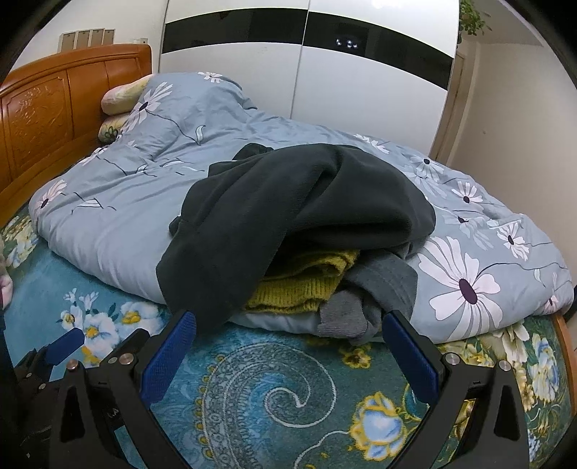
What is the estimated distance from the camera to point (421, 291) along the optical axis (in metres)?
0.257

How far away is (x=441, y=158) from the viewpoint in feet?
8.416

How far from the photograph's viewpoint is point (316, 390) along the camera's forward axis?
19.9cm

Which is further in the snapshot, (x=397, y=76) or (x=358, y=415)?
(x=397, y=76)

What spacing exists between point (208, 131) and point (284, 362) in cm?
74.9

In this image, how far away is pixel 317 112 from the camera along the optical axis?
1.236 metres

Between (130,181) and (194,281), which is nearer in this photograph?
(194,281)

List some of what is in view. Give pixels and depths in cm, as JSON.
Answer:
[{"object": "dark charcoal fleece garment", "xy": [288, 210], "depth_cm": 17.3}, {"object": "teal floral plush blanket", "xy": [273, 383], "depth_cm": 20.1}, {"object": "mustard-yellow knitted sweater", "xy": [299, 285], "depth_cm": 22.2}]

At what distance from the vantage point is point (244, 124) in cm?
85.1

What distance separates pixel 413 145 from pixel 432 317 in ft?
4.888

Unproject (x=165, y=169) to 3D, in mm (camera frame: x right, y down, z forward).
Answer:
(-297, -187, 452)

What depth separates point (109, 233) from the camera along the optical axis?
26.4 centimetres

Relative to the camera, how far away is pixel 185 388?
0.180m

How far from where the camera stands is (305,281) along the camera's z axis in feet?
0.729

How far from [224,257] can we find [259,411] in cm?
15.8

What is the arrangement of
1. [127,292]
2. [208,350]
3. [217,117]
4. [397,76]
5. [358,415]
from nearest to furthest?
[358,415] < [208,350] < [127,292] < [217,117] < [397,76]

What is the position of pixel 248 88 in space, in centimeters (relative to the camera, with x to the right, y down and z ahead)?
(-25.7, -103.3, 116.0)

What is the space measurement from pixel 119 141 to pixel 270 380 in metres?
0.764
